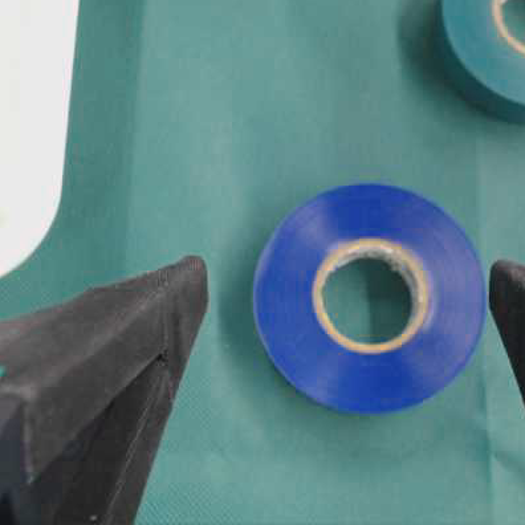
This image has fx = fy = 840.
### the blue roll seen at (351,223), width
about 2.8 inches

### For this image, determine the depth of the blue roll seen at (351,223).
about 10.6 inches

